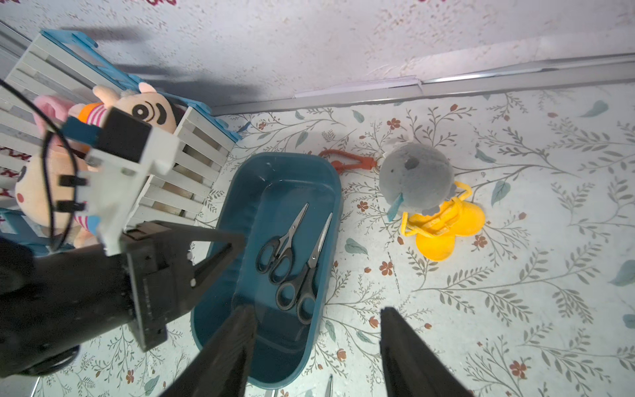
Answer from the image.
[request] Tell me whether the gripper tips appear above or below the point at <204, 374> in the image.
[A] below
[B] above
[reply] [B]
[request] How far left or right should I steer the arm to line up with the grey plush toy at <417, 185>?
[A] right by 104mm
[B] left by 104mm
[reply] [A]
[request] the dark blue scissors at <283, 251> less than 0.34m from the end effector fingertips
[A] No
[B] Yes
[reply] [B]
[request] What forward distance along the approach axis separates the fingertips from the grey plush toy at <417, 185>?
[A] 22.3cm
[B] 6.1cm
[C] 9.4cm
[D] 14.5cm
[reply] [D]
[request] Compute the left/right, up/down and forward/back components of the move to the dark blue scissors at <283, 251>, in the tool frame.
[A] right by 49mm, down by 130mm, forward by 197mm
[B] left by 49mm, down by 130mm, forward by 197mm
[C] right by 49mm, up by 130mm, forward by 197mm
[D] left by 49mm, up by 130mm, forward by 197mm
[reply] [B]
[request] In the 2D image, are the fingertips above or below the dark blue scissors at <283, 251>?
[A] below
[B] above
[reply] [A]
